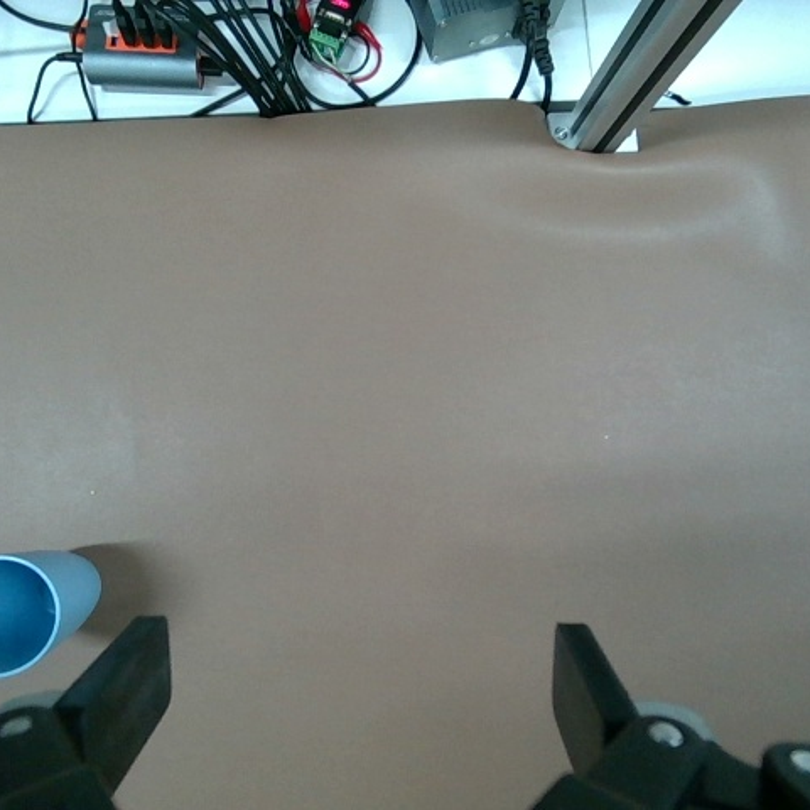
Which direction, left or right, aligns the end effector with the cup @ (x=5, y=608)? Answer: left
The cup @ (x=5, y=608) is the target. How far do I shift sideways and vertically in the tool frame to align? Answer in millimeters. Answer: 288 mm left / 112 mm down
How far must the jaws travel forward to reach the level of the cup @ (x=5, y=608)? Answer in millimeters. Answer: around 312 mm
